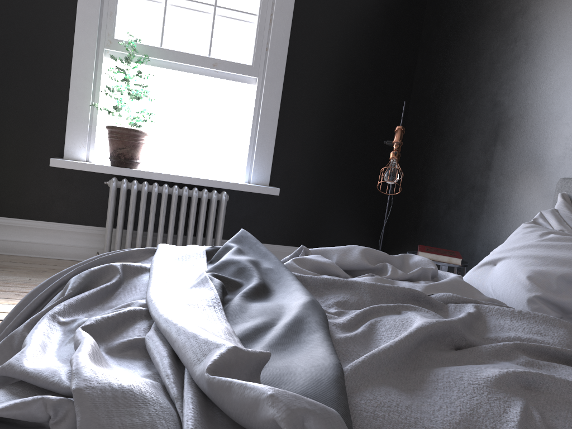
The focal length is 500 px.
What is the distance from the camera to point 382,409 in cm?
101

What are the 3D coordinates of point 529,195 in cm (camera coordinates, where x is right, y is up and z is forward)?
(165, 20, 336)

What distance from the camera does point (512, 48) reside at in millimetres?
3686

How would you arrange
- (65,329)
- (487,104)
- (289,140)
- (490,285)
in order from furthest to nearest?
(289,140) > (487,104) > (490,285) > (65,329)

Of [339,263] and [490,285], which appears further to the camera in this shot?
[490,285]

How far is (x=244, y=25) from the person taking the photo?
14.9 feet

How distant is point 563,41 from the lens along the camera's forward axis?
10.5 ft

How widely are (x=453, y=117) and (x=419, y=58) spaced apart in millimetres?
1032

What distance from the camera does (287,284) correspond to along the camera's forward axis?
1716mm

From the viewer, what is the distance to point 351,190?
5134mm

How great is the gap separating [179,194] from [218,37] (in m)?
1.48

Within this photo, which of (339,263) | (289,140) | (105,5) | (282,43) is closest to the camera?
(339,263)

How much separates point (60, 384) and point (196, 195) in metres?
3.52

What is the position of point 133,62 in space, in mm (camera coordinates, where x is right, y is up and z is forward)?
(-1297, 1377, 4220)

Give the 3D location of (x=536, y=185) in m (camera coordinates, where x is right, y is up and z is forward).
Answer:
(1.67, 0.26, 3.30)

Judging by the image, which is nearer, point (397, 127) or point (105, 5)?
point (397, 127)

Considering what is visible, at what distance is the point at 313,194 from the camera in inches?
199

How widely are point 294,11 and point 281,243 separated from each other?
2247 millimetres

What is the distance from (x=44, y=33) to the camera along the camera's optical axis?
13.9ft

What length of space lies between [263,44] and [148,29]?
3.39 ft

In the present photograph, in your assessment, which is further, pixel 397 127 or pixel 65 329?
pixel 397 127

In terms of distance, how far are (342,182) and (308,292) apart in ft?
11.8

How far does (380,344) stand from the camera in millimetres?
1420
